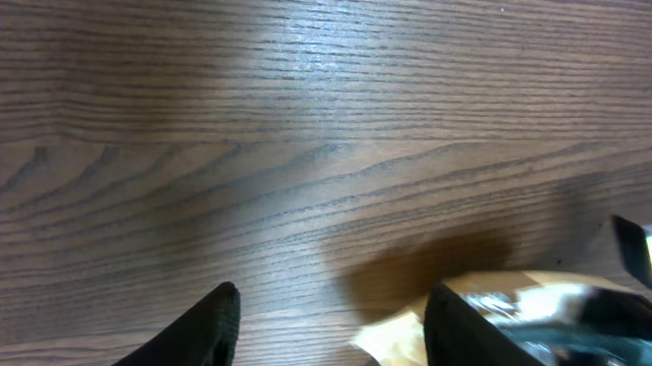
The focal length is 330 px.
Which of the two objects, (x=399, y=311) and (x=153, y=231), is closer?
(x=153, y=231)

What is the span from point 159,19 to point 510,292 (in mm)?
258

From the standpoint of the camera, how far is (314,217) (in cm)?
20.6

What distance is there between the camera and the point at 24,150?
16.0 centimetres

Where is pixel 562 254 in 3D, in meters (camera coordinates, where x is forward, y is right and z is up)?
(0.266, 0.191, -0.057)

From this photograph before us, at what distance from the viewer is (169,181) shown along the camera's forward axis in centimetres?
18.0

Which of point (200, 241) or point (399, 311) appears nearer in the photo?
point (200, 241)

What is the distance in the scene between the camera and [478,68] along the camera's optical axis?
19.1 cm

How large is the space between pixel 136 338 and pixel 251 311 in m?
0.075

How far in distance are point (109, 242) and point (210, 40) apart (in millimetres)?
126

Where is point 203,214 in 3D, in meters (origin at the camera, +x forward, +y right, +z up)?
(0.191, -0.072, -0.017)

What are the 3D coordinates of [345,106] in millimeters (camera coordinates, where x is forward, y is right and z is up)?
(184, 10, 43)

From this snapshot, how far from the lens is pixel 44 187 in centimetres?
16.8

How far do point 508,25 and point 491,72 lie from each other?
26mm

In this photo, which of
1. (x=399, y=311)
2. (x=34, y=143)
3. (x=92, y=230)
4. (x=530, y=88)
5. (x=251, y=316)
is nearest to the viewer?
(x=34, y=143)

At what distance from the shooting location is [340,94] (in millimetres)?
181

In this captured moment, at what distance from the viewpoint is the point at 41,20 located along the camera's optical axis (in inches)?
5.61

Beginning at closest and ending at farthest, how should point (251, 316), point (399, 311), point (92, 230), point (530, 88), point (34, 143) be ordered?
1. point (34, 143)
2. point (92, 230)
3. point (530, 88)
4. point (251, 316)
5. point (399, 311)

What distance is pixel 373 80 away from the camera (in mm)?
182

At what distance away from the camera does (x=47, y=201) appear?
6.73 inches

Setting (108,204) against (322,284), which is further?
(322,284)

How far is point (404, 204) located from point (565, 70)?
129 millimetres
